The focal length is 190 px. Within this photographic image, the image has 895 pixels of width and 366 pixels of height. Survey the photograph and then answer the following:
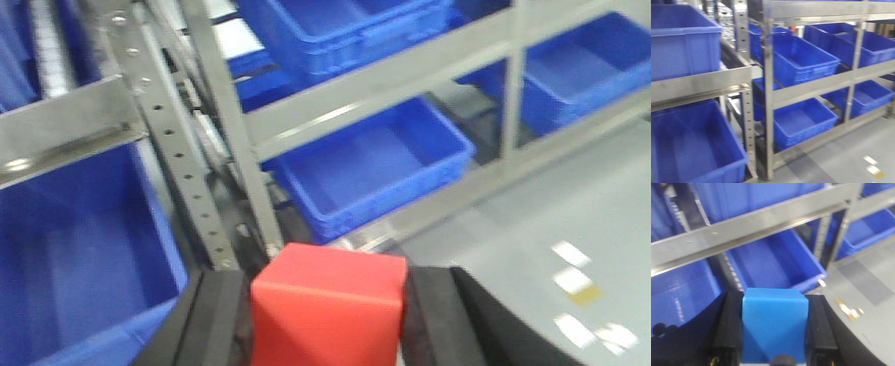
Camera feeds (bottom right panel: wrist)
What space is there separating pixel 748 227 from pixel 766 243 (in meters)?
0.534

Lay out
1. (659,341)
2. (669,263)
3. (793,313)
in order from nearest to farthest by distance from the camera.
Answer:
(659,341)
(793,313)
(669,263)

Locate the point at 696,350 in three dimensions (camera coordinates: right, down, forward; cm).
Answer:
(-2.3, 2.7, 6.1)

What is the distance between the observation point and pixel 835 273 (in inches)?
49.79

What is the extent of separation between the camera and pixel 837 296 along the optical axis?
120.3cm

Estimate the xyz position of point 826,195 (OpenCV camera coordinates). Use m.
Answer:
(0.158, -0.189, 0.508)

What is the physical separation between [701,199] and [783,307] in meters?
0.481

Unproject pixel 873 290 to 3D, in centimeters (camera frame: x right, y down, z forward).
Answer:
(69.7, 16.0, 125.1)

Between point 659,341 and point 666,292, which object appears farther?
point 666,292

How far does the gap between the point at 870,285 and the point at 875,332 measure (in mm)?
303

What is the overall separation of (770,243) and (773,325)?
3.135 feet

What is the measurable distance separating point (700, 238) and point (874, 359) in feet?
1.597

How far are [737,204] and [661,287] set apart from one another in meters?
0.717

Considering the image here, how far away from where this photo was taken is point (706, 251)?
50.0 cm

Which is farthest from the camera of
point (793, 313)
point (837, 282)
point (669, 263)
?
point (837, 282)

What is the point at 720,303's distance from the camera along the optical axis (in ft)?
0.317

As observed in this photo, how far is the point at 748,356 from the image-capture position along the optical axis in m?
0.095

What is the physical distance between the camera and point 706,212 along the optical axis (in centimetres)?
50.8

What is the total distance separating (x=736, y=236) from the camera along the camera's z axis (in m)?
0.506

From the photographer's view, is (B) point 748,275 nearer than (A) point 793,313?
No

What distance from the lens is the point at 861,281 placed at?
127.9cm

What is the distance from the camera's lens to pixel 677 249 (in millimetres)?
482

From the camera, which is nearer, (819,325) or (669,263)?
(819,325)
